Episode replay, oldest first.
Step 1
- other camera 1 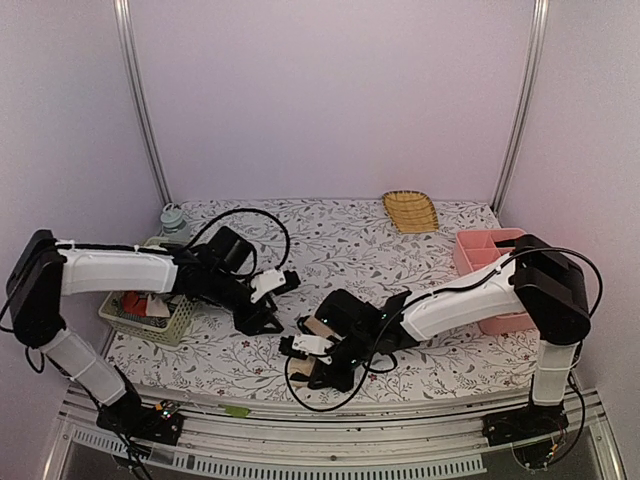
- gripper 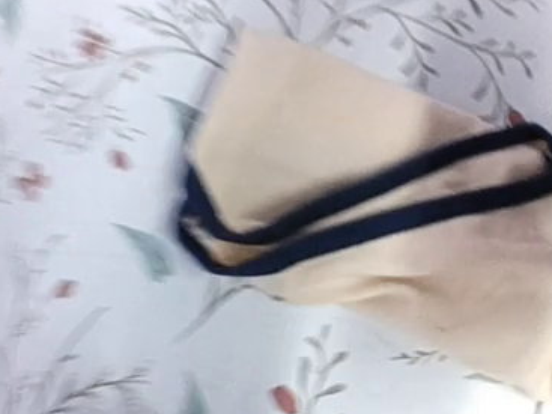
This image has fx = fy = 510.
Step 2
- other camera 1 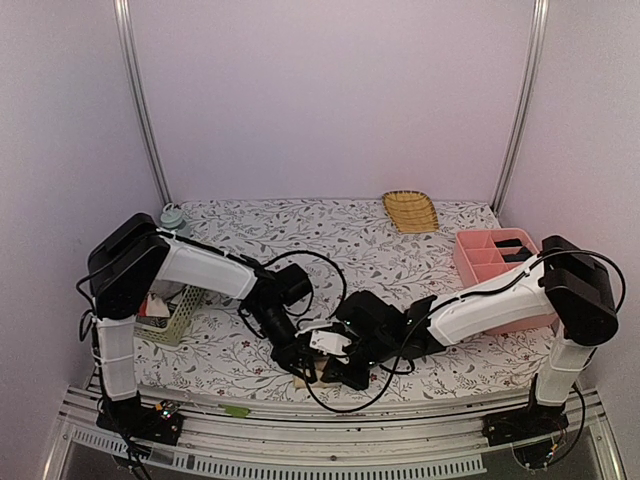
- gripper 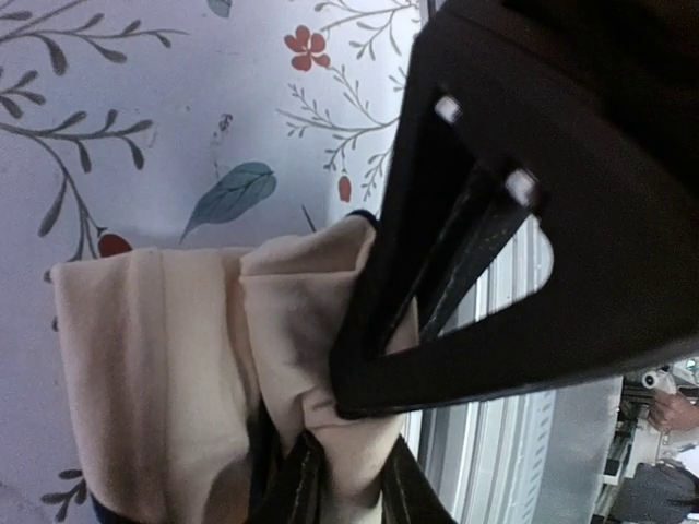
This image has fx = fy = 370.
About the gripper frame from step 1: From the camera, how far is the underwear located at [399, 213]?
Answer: 6.6 inches
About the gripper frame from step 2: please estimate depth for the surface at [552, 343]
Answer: 1.3 inches
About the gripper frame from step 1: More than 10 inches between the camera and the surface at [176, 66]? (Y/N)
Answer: N
